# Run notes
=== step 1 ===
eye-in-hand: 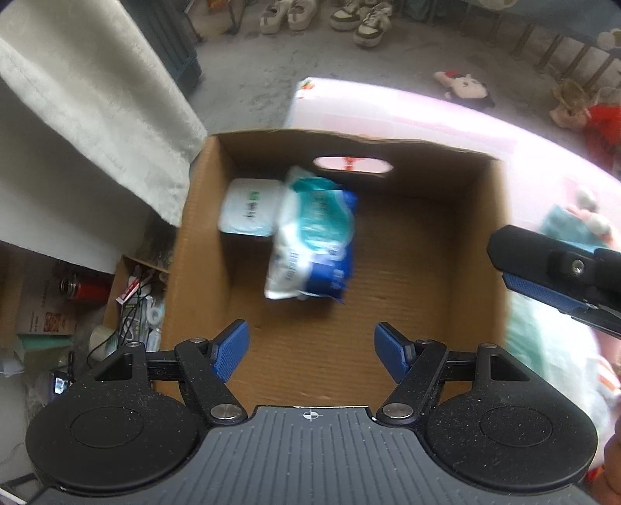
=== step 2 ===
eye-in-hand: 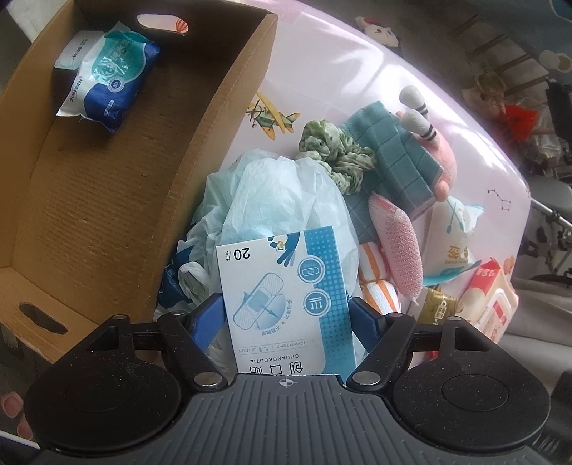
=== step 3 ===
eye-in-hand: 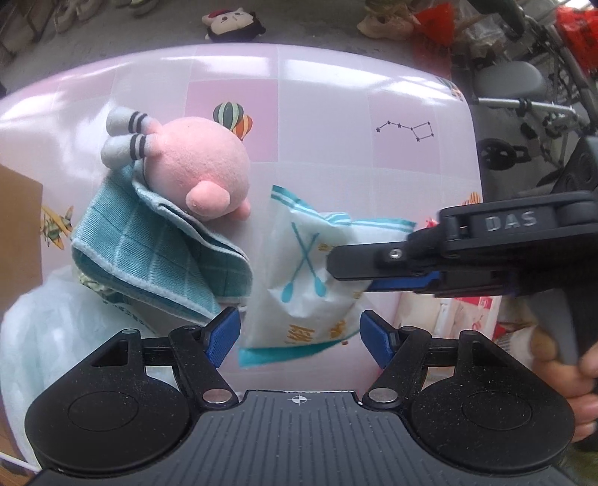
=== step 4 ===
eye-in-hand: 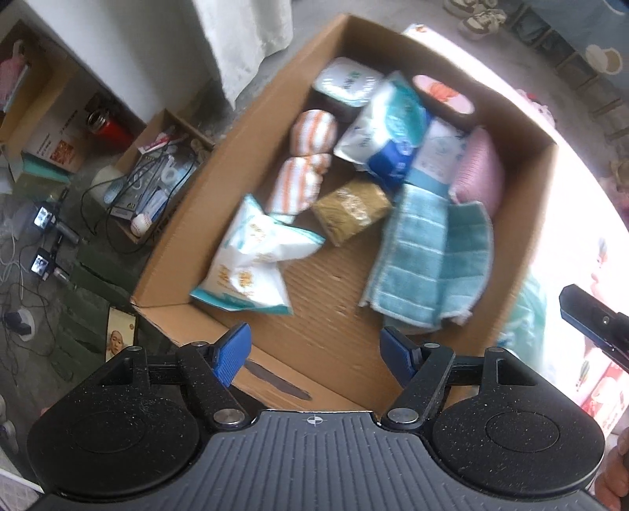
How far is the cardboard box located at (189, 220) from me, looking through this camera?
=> 228 millimeters.
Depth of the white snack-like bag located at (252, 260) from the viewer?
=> 273 millimeters.
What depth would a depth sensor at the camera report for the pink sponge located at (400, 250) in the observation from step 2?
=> 243 millimeters.
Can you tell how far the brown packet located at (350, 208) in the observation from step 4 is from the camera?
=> 301 millimeters.
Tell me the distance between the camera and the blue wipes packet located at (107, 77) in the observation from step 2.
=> 203 millimeters.
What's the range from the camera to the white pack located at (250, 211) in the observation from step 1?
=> 287 millimeters.
